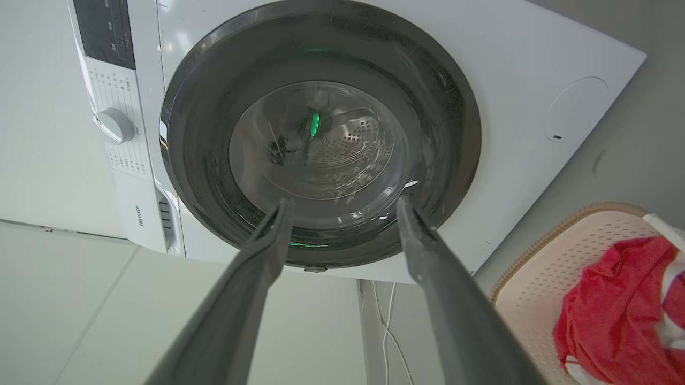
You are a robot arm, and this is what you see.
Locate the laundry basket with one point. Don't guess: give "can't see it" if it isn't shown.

(541, 299)

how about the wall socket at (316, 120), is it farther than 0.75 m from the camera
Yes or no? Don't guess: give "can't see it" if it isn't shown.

can't see it

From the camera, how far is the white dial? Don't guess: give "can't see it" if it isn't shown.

The white dial sits about 0.415 m away.

